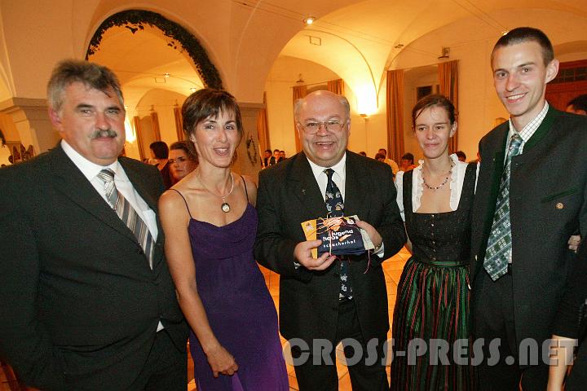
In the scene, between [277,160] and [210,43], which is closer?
[210,43]

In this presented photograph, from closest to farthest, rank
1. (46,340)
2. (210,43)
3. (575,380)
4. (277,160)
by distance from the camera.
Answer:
(575,380) → (46,340) → (210,43) → (277,160)

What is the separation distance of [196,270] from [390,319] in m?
2.93

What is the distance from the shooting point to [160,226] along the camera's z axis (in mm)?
1836

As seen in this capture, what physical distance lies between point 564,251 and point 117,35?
11084 mm

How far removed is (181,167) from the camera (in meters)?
4.40

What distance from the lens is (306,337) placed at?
1.99m

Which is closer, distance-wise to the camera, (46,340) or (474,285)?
(46,340)

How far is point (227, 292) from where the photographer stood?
1.92 m

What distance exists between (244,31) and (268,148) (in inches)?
361

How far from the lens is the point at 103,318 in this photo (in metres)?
1.53

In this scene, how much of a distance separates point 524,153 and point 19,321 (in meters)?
2.52

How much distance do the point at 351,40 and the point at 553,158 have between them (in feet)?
37.0

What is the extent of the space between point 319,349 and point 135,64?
13.6m

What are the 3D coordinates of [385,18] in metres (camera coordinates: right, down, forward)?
(2.92, -5.65, 10.36)

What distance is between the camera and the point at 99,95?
1.61 meters

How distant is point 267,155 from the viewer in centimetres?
1326

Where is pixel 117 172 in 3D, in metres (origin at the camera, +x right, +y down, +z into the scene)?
(-0.96, -0.13, 1.77)

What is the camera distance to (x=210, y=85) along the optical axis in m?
7.64

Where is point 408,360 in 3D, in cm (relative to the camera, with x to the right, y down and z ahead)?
(83, 119, 235)

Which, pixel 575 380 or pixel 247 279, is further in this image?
pixel 247 279

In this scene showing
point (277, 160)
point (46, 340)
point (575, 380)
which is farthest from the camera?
point (277, 160)

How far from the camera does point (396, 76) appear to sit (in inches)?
517
